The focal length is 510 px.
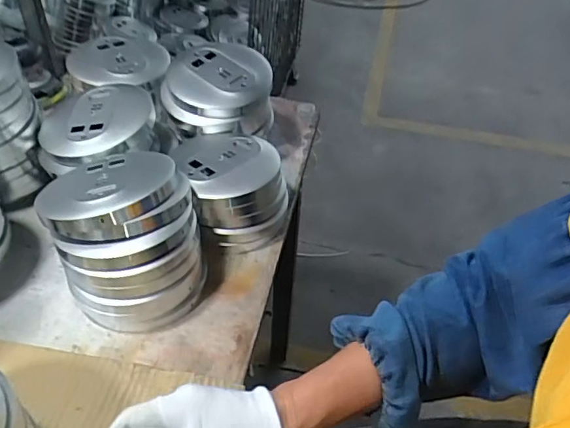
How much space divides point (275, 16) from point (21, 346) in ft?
4.598

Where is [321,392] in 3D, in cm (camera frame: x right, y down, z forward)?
(2.6, 12.7, 36.3)

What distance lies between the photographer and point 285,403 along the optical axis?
1.161 feet

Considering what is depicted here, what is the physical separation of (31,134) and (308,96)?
1854 mm

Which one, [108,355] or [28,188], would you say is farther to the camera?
[28,188]

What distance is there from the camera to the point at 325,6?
273.1cm

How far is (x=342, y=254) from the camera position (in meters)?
1.529

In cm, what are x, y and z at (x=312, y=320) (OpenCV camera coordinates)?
(7.1, 27.7, 133.6)

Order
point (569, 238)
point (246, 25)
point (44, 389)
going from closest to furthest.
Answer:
point (569, 238), point (44, 389), point (246, 25)

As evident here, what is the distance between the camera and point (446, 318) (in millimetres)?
382

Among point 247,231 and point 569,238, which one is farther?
point 247,231

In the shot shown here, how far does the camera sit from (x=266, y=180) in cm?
58.1

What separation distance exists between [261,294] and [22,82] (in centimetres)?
37.1

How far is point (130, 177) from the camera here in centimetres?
50.0

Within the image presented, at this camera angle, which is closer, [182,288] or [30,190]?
[182,288]

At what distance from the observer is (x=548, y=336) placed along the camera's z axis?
331 millimetres

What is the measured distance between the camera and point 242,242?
0.591m

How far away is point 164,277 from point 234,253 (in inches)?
4.69

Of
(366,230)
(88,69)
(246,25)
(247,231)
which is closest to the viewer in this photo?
(247,231)

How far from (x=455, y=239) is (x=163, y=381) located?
1304 mm

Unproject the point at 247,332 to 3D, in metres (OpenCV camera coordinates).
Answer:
(-0.039, 0.122, 0.525)

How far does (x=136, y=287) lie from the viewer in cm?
48.3

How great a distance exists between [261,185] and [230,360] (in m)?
0.192
